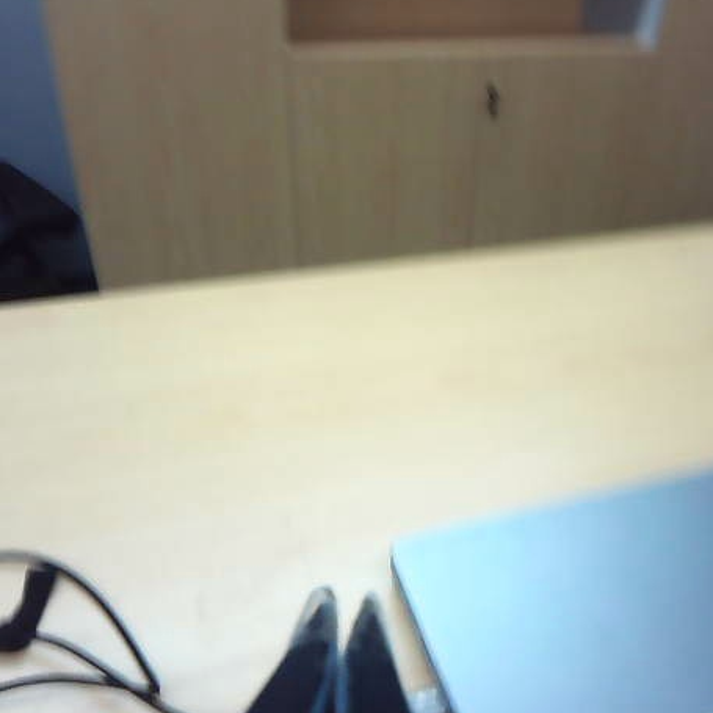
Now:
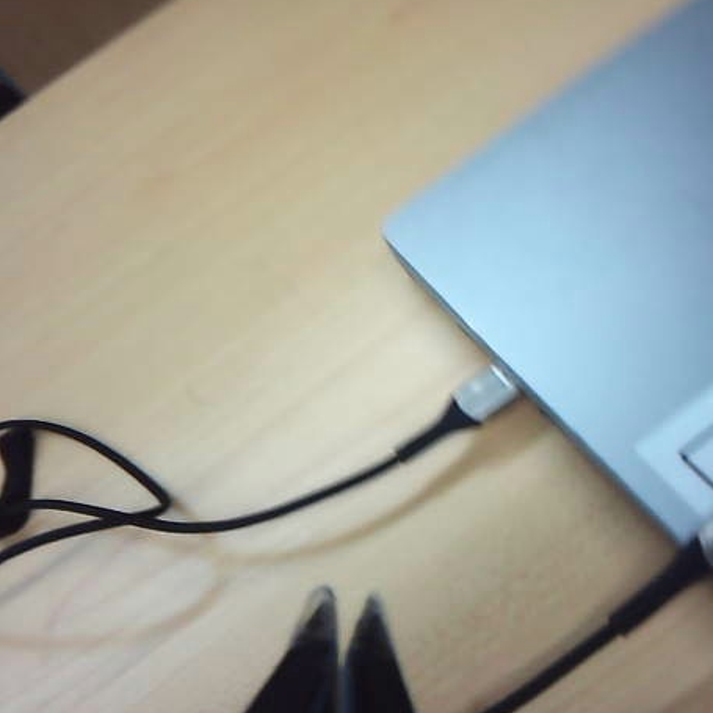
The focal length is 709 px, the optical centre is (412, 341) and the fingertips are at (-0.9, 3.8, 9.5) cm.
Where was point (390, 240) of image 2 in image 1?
[393, 555]
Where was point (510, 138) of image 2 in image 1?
[509, 518]
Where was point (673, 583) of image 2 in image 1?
out of view
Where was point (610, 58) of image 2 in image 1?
[607, 496]
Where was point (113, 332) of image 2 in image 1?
[147, 521]
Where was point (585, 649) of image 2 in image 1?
out of view
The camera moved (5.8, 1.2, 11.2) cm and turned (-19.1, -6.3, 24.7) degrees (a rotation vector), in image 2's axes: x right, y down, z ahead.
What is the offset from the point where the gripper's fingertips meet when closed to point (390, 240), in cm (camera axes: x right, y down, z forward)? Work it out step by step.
Same point in image 1: (393, 555)
Lens distortion: small
Without the rotation = (393, 555) rotated by (19.1, 6.3, -24.7) degrees = (507, 292)
Disparity in x = 507 - 390 = 117 px
Pixels from centre = 507 - 412 = 95 px
Depth = (focal length * move right - pixels from centre * move ahead) / disparity = (709 * 5.8 - 95 * 11.2) / 117 = (4112.2 - 1064) / 117 = 3048.2 / 117 = 26.1 cm
Right of the camera = (x - centre x) * depth / focal length = (390 - 412) * 26.1 / 709 = -0.8 cm
Down from the camera = (y - centre y) * depth / focal length = (240 - 341) * 26.1 / 709 = -3.7 cm
Offset = (right, down, depth) - fingertips = (-0.8, -3.7, 26.1) - (-0.9, 3.8, 9.5) = (0.1, -7.5, 16.6) cm
Would the fingertips close on that exact spot? no
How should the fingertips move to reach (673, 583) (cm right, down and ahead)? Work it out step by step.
Same point in image 1: out of view, so can't triangulate
Depth: about 15.5 cm
Right of the camera = (x - centre x) * depth / focal length = (673 - 412) * 15.5 / 709 = 5.7 cm
Down from the camera = (y - centre y) * depth / focal length = (583 - 341) * 15.5 / 709 = 5.3 cm
Offset = (right, down, depth) - fingertips = (5.7, 5.3, 15.5) - (-0.9, 3.8, 9.5) = (6.6, 1.5, 6.0) cm
Would the fingertips close on that exact spot? no
